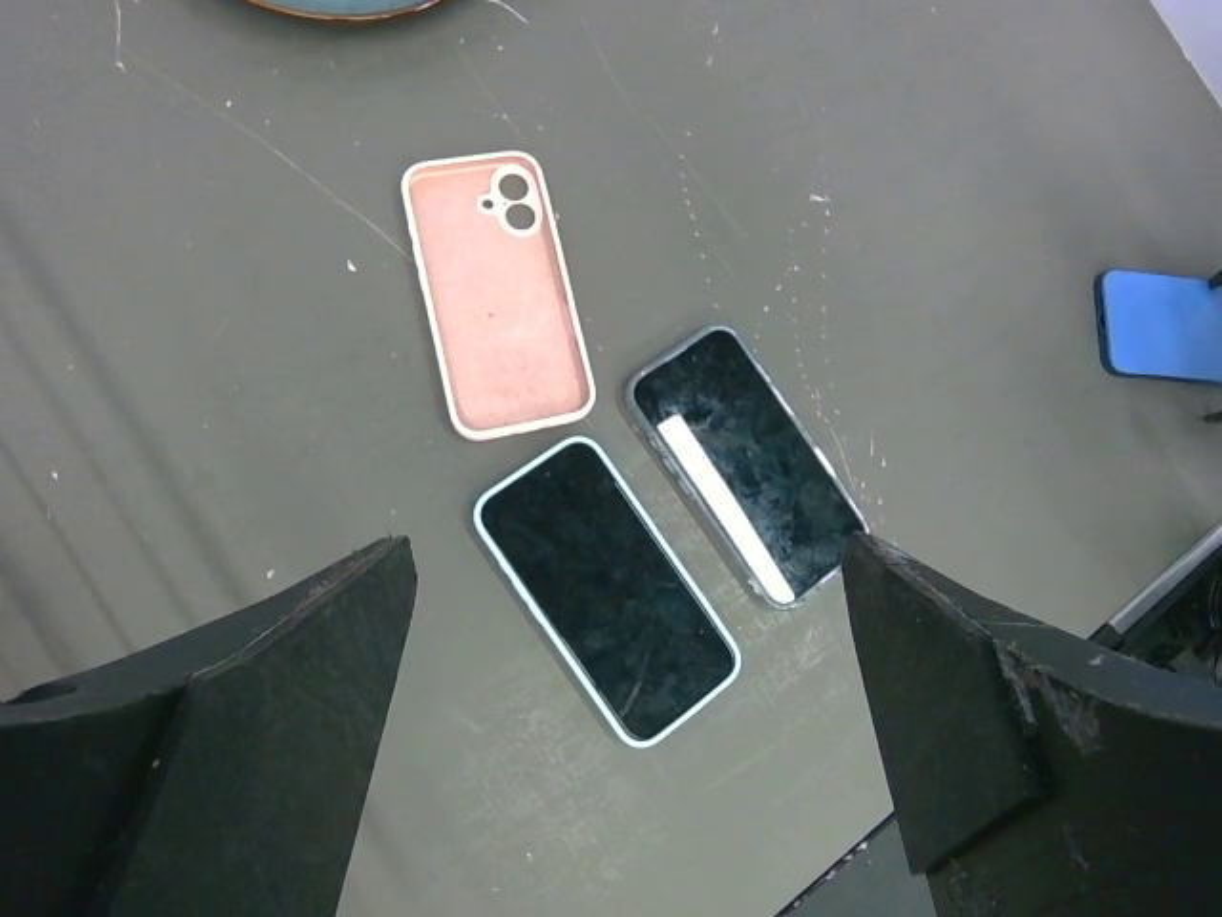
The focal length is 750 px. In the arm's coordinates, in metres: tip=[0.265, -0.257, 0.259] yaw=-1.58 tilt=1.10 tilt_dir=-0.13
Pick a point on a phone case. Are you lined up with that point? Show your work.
Phone case: at (485, 535)
Spot straight below the gripper: (530, 594)
Gap right in the picture ≈ -0.022 m
Gap up in the picture ≈ 0.029 m
Picture right, in the arm's axes = (cos(yaw), sin(yaw)) = (cos(-1.58), sin(-1.58)) = (-0.009, -1.000)
Picture up, in the arm's axes = (-sin(yaw), cos(yaw)) = (1.000, -0.009)
Move = gap right × picture right + gap up × picture up = -0.022 × (-0.009, -1.000) + 0.029 × (1.000, -0.009) = (0.029, 0.022) m
Target = tip + move = (0.265, -0.257) + (0.029, 0.022) = (0.294, -0.235) m
Length of the move = √(0.029² + 0.022²) = 0.036 m
Lined up (within 0.02 m)? 0.036 ≥ 0.02, so no
